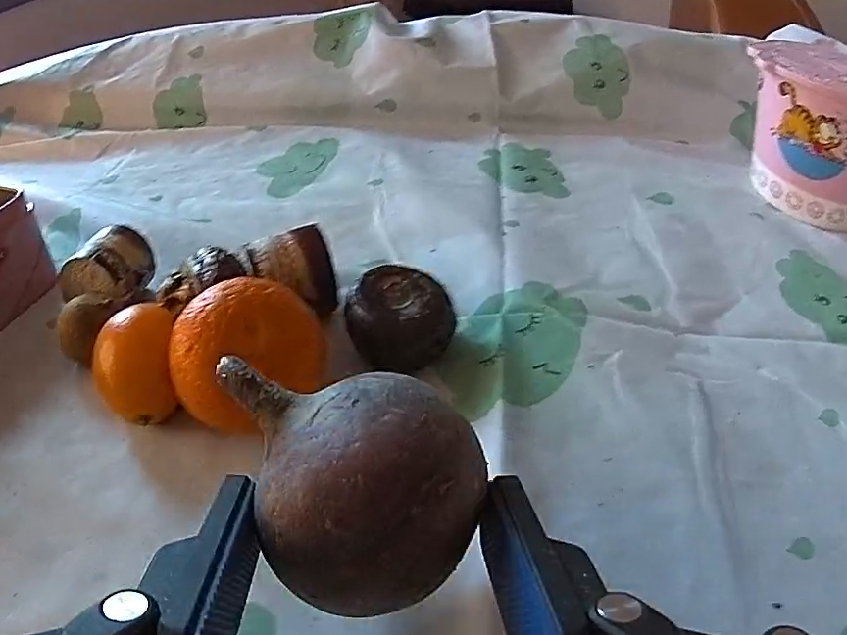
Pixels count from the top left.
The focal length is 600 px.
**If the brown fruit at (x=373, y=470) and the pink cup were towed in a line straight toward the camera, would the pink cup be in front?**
no

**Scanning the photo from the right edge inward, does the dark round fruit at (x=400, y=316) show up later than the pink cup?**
yes

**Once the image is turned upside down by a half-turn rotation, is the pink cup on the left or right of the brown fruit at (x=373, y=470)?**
left

